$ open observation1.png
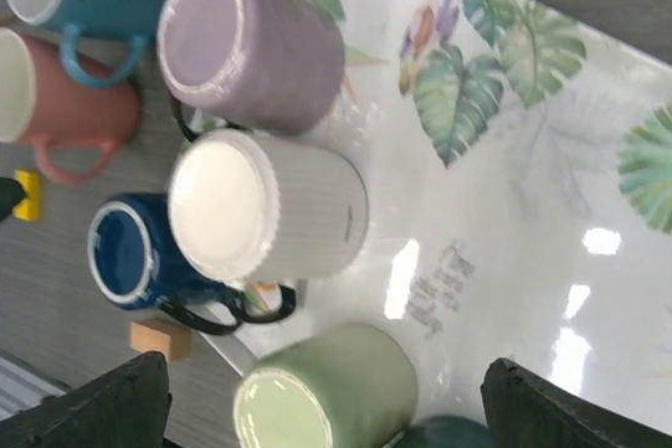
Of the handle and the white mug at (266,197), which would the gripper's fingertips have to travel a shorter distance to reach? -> white mug
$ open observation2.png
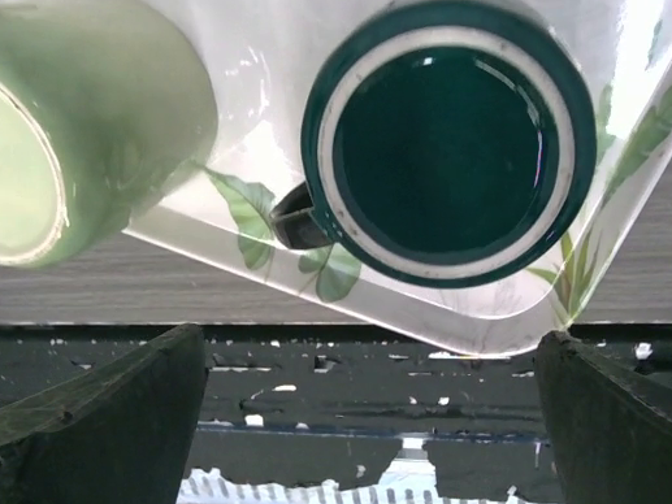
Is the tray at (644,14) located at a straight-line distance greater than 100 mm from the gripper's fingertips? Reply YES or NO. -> YES.
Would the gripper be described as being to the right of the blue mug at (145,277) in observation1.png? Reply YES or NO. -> YES.
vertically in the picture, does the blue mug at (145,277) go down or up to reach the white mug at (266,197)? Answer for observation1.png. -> up
